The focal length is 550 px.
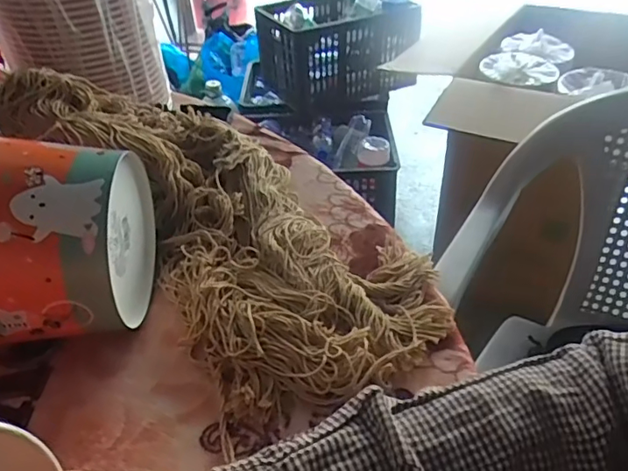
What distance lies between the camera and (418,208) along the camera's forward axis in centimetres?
180.7

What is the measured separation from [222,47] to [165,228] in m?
1.71

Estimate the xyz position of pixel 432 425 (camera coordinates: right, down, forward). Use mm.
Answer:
(64, 104, 293)

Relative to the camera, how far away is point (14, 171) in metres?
0.35

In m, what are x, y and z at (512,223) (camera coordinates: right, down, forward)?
(0.440, -0.026, 1.196)

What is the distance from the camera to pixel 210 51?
6.689 ft

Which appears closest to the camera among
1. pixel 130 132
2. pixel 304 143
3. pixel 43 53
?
pixel 130 132

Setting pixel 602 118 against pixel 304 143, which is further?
pixel 304 143

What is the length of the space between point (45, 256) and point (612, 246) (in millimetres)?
798

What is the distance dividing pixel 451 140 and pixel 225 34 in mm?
1353

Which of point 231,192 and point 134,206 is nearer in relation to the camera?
point 134,206

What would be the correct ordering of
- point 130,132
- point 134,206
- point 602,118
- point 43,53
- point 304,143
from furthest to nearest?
point 304,143 > point 602,118 > point 43,53 > point 130,132 > point 134,206

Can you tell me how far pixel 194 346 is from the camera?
1.351ft

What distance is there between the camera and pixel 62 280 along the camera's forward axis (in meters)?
0.35

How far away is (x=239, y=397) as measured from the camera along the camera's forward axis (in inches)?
14.54

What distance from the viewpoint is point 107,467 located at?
0.35 metres

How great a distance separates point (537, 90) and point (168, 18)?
1.93 metres

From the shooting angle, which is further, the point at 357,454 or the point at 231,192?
the point at 231,192

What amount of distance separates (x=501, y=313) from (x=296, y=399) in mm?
1205

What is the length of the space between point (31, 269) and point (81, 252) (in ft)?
0.10

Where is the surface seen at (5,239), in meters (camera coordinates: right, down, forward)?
(-0.187, 0.003, 0.339)

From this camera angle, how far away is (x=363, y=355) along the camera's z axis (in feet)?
1.24

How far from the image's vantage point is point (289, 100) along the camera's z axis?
1.67 meters
